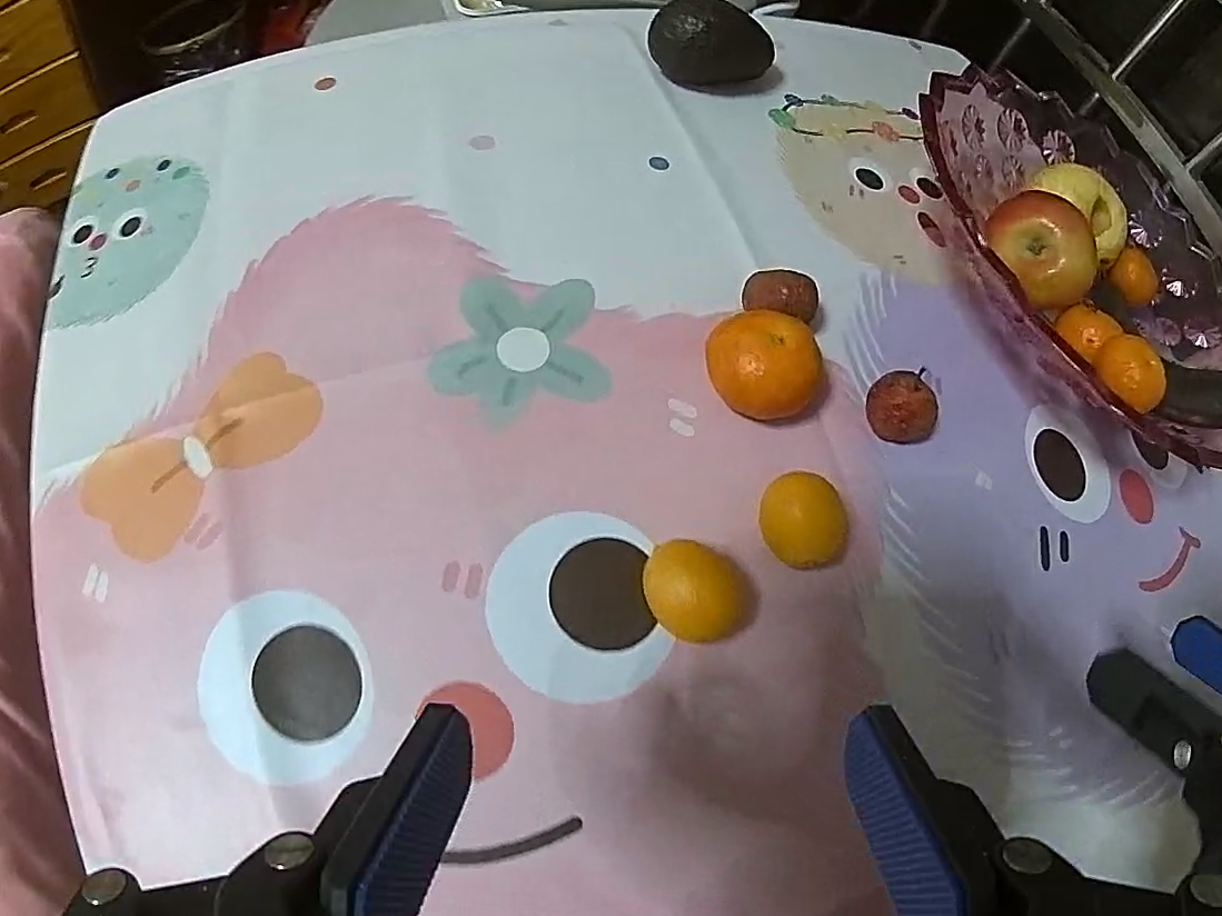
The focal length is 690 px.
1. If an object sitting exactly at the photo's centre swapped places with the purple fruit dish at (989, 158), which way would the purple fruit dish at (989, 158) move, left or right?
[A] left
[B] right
A
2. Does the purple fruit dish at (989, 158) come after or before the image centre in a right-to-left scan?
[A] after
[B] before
B
